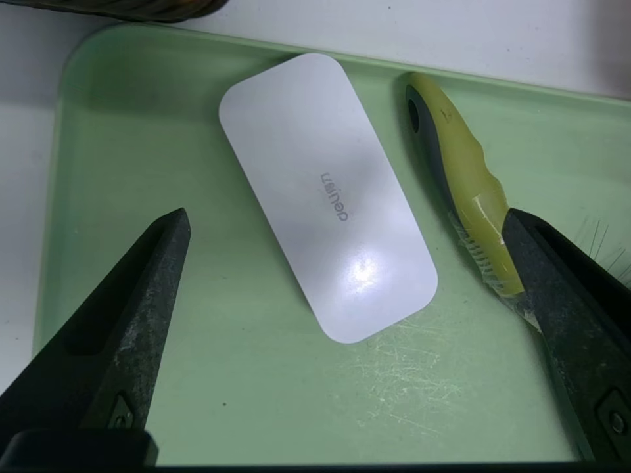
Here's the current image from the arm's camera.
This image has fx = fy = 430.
the white case at column 327, row 193 depth - 7.8 in
farther target (point column 334, row 437, point column 526, row 252) - point column 334, row 437
distant one of point column 493, row 51, the brush at column 466, row 177 - point column 493, row 51
which farther point column 537, row 152 or point column 346, row 179 - point column 537, row 152
